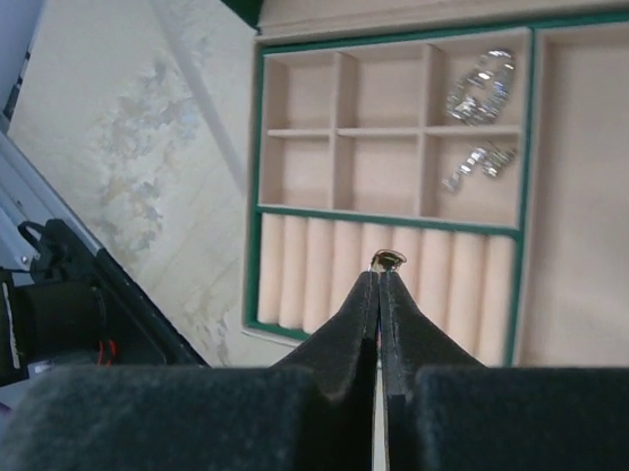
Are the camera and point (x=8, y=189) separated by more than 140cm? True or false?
false
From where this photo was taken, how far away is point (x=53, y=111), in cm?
50.7cm
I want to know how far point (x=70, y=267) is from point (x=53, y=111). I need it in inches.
6.1in
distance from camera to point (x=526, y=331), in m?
0.205m
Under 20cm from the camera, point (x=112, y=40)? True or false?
false
